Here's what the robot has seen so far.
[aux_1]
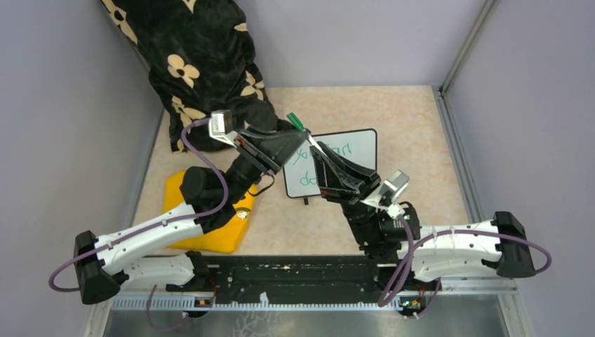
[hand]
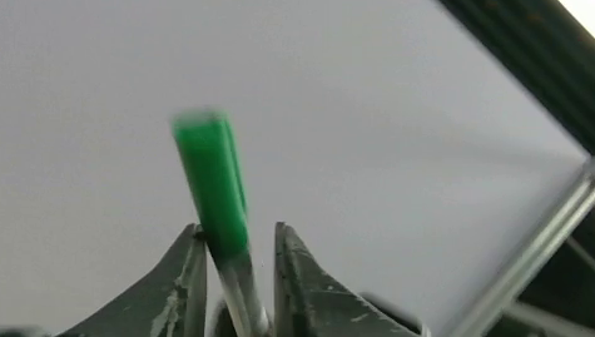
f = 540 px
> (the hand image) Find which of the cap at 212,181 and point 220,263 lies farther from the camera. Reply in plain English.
In terms of distance to the camera, between the cap at 212,181 and point 220,263 the larger belongs to point 220,263.
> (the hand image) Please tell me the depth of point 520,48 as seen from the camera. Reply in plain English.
The z-distance from the camera to point 520,48 is 279.0 centimetres.
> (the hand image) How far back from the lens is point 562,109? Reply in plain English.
The distance from the camera to point 562,109 comes out to 291.6 centimetres.
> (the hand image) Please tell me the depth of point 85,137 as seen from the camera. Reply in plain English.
The distance from the camera to point 85,137 is 68.7 centimetres.
